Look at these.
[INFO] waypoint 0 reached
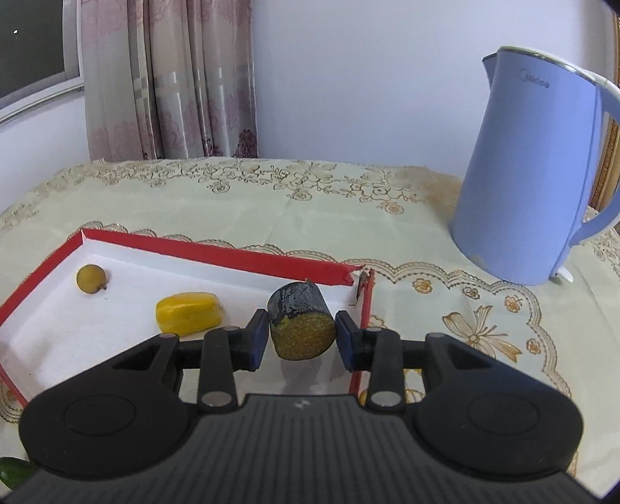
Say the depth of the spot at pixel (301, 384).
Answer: 17.0cm
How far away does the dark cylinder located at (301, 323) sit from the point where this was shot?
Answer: 12.0cm
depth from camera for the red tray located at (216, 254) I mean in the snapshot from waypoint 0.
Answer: 23.6cm
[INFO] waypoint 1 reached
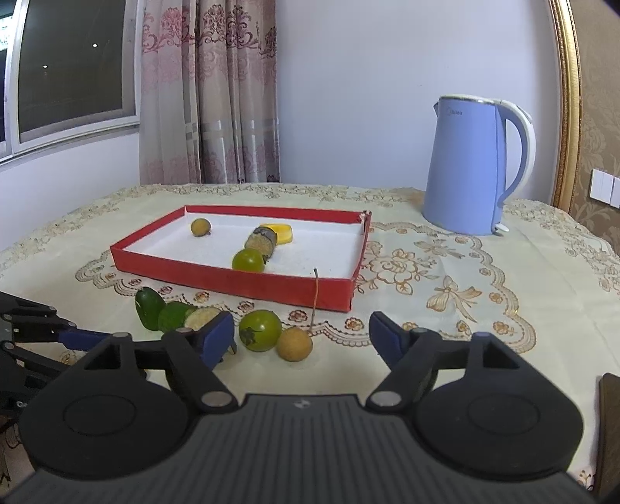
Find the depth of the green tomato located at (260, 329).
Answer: 21.0cm
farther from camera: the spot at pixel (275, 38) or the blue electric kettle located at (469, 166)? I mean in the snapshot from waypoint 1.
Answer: the spot at pixel (275, 38)
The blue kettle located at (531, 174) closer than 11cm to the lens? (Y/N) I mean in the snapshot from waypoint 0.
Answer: N
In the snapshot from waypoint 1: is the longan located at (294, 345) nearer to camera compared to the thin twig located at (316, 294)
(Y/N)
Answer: Y
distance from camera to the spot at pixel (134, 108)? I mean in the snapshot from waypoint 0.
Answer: 69.2cm
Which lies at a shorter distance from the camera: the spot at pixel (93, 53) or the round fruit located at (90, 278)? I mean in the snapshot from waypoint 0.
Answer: the round fruit located at (90, 278)
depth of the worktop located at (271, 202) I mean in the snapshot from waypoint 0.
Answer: 36.9cm
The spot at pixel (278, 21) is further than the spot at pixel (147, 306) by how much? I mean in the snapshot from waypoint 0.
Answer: 66.5cm
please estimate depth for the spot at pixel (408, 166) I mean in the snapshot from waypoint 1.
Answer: 110.7cm
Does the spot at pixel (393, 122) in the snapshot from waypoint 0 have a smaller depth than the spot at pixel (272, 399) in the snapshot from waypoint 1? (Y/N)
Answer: N
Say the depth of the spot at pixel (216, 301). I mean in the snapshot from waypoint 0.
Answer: 20.1cm
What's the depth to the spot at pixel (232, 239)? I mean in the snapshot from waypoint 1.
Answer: 41.8cm
